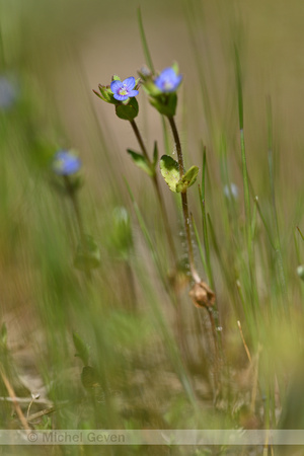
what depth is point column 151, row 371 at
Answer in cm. 20 centimetres
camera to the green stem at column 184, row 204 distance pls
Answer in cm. 19 centimetres
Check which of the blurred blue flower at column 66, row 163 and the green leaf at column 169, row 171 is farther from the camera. the blurred blue flower
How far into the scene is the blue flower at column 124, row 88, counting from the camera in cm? 18 centimetres
